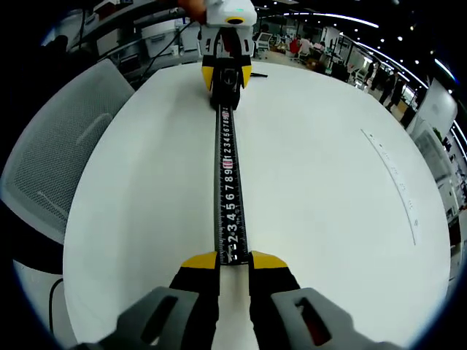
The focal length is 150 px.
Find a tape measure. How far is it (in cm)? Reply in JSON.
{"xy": [232, 247], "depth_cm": 11.6}
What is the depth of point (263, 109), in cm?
26.2
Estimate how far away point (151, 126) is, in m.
0.227
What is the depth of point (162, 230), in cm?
13.7
